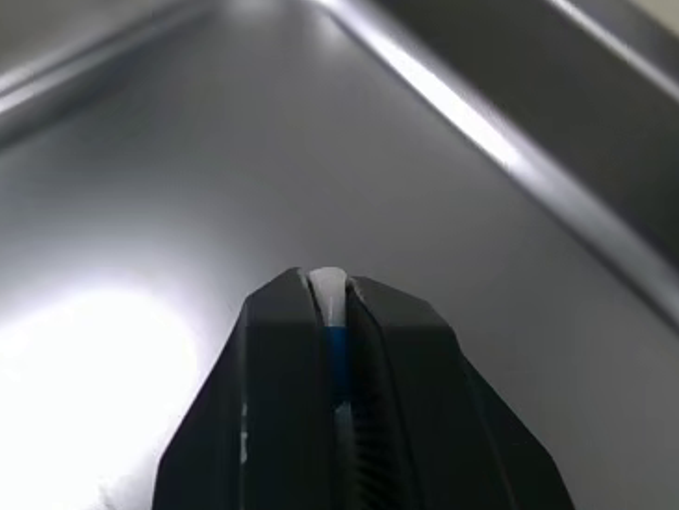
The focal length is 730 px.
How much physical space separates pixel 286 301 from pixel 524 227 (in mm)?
66

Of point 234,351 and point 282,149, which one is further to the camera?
point 282,149

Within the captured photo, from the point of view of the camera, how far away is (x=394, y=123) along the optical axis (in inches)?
5.77

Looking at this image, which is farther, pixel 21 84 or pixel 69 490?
pixel 21 84

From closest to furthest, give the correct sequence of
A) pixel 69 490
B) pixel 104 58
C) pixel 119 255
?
pixel 69 490
pixel 119 255
pixel 104 58

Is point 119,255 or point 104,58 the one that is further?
point 104,58

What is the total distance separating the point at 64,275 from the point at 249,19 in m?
0.071

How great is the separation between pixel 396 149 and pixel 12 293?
0.076 metres

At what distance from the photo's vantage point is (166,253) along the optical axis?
12.7cm

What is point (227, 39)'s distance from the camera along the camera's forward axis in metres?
0.154

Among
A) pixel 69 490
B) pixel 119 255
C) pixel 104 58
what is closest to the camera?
pixel 69 490

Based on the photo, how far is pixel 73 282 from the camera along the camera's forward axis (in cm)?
12.2

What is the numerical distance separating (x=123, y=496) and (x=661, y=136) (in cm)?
10.4

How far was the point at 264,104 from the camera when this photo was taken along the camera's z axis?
0.147 m

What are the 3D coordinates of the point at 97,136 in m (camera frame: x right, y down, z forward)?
(-0.048, -0.023, 0.139)

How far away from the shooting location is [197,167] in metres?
0.137

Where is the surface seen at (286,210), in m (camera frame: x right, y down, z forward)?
(-0.010, -0.008, 0.134)

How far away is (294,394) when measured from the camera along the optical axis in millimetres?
68

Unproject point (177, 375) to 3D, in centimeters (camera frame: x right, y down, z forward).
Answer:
(-2.6, 1.9, 11.6)

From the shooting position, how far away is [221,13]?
0.511ft

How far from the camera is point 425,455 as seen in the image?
6.5cm

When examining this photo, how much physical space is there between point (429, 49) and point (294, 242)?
0.052 metres
